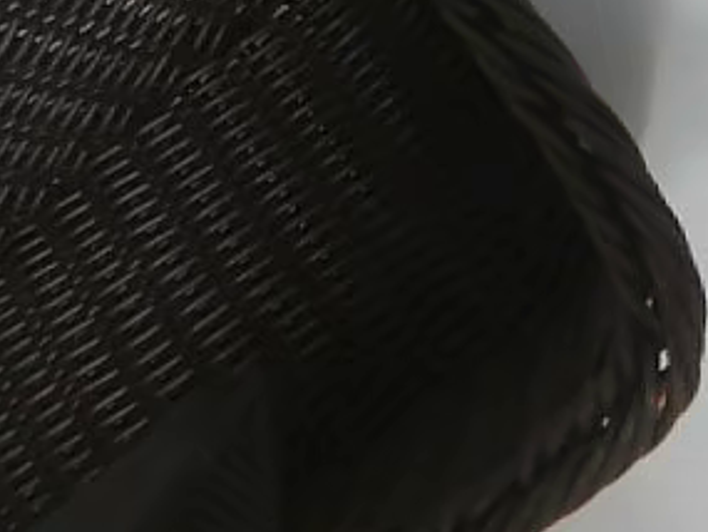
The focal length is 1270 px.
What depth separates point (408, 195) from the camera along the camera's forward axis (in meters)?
0.326

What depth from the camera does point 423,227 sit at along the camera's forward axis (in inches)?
12.76

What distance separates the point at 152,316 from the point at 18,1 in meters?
0.091

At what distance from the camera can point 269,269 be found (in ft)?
1.123

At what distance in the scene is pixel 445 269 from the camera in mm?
321

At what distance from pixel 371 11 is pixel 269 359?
0.094m

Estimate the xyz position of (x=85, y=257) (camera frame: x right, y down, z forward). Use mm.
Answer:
(-72, -3, 366)

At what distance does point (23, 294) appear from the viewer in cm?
37.4

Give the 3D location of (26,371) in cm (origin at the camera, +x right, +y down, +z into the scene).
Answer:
(-8.8, 2.8, 37.4)

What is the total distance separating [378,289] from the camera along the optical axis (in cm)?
32.9

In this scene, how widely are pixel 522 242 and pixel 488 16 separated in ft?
0.311

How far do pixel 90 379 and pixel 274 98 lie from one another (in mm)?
91

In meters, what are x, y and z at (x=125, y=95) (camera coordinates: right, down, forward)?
(-0.060, -0.046, 0.352)

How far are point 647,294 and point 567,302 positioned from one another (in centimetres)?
9.1

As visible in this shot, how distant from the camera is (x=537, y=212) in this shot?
31.0cm

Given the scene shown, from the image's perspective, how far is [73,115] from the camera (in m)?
0.352

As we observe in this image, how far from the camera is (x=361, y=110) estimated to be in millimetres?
332

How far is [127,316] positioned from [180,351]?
0.73 inches
